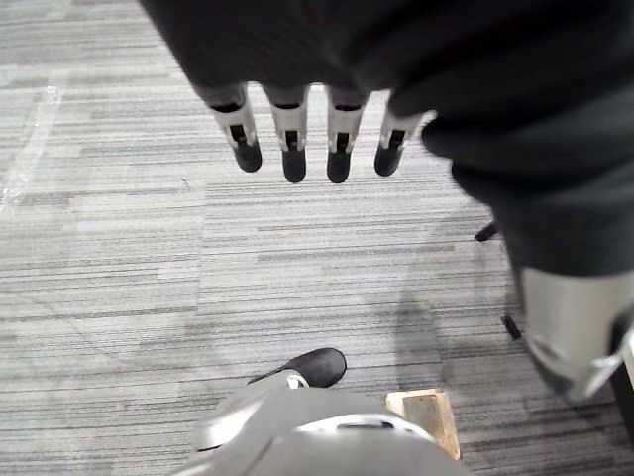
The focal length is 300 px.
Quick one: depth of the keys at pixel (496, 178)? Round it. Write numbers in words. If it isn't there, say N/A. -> N/A
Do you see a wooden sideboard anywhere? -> Nope.
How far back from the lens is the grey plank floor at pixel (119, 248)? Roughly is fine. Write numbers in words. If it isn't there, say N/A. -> Five hundred fifty-eight millimetres.
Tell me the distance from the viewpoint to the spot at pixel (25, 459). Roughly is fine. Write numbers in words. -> Four hundred forty-seven millimetres.
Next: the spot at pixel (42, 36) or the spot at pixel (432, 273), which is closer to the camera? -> The spot at pixel (432, 273).
